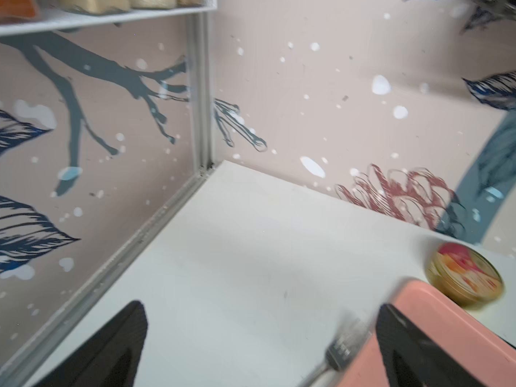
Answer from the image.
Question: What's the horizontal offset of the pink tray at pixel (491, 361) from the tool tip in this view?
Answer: 31.3 centimeters to the right

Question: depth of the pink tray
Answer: roughly 33.4 centimeters

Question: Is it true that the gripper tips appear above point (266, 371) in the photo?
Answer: yes

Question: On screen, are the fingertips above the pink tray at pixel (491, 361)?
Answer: yes

